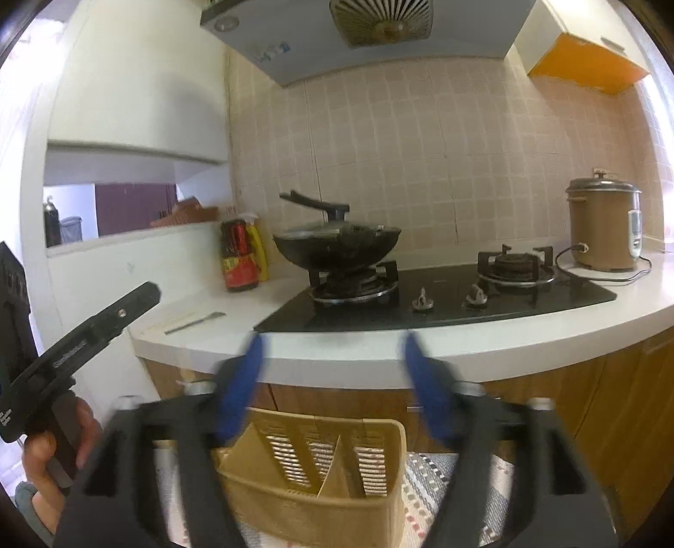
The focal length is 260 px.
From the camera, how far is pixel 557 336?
0.261m

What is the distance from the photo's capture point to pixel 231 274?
83.0 centimetres

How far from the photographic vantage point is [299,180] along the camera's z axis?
90.8cm

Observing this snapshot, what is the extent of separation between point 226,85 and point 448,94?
915mm

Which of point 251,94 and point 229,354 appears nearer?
point 229,354

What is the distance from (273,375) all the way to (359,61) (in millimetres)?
1003

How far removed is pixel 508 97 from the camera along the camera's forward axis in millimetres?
633

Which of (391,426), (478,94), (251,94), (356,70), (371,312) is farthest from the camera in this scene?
(251,94)

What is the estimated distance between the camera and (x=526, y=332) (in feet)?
0.971

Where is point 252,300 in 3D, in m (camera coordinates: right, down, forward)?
(-0.235, 0.073, 0.711)

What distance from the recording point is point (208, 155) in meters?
0.819

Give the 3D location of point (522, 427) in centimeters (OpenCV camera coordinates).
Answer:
(5.8, 4.8, 5.7)

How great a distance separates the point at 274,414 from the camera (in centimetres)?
19.1

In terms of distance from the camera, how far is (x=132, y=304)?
0.141m

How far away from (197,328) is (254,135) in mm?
774

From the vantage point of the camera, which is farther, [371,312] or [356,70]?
[356,70]

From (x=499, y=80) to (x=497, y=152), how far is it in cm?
30.4

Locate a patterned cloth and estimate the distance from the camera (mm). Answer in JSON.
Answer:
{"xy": [426, 479], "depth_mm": 217}
